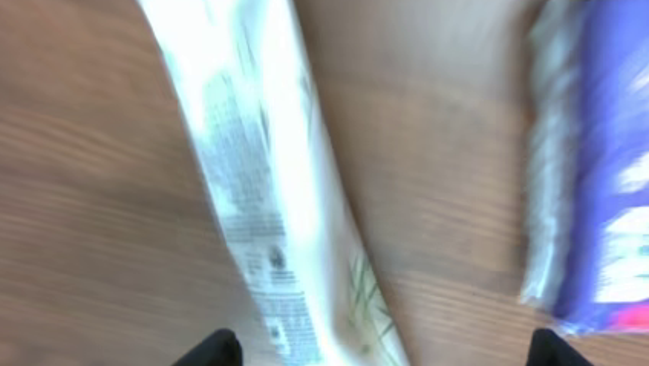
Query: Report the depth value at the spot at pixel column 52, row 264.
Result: 234 millimetres.
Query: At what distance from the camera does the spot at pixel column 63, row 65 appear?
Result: 210 millimetres.
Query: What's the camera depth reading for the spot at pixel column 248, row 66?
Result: 173 millimetres.
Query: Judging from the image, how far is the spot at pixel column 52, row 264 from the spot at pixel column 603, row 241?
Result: 228 millimetres.
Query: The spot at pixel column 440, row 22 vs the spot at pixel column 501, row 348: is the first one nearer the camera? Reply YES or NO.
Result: YES.
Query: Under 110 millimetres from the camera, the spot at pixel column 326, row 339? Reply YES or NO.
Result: NO.
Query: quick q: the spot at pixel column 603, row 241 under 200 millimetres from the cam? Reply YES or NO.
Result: YES.
